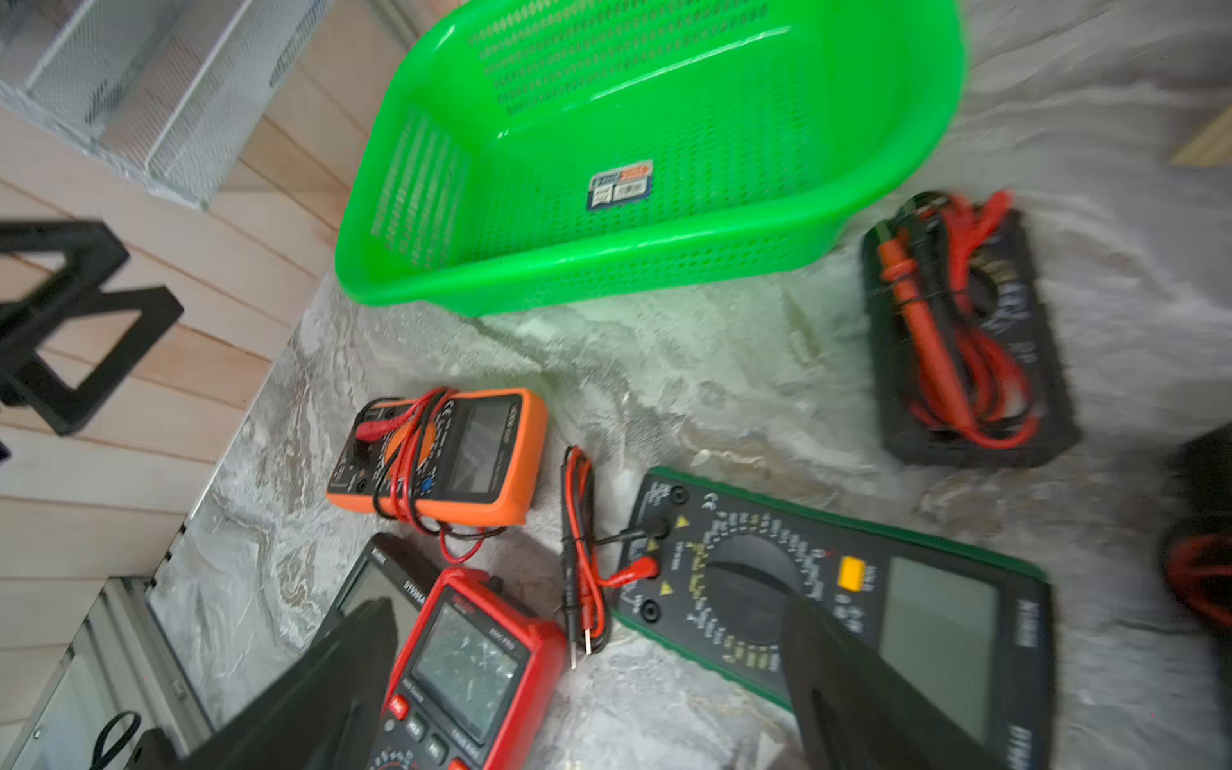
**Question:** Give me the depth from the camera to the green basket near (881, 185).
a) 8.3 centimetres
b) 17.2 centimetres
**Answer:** b

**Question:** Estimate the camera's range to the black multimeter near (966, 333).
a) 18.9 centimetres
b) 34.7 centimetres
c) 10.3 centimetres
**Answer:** a

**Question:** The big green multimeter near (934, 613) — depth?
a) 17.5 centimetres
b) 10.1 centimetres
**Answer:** a

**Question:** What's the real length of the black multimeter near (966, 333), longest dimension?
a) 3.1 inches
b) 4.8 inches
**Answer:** b

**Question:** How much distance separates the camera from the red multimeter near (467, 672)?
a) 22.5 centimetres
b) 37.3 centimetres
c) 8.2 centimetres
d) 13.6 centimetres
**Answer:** a

